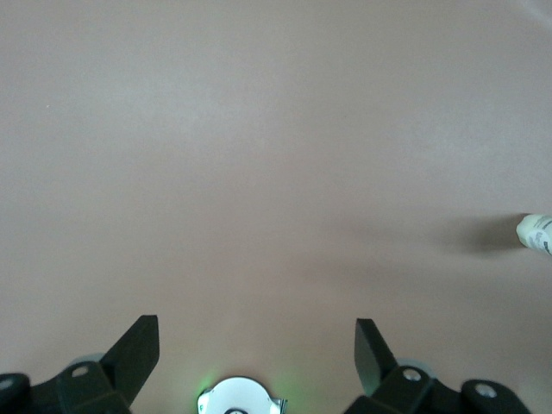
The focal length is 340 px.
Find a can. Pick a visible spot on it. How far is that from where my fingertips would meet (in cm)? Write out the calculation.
Where the fingertips would meet: pixel (257, 337), depth ~ 16.4 cm
Can: pixel (536, 233), depth ~ 63.5 cm
Forward = object depth - fingertip depth = 63.5 - 16.4 = 47.1 cm
Right of the fingertips ~ 50.5 cm
Down from the fingertips ~ -1.9 cm
Distance = sqrt(forward**2 + right**2 + down**2) = sqrt(47.1**2 + 50.5**2 + (-1.9)**2) = 69.1 cm
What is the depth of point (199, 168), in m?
0.69
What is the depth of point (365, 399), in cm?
8.7
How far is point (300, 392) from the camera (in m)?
0.77
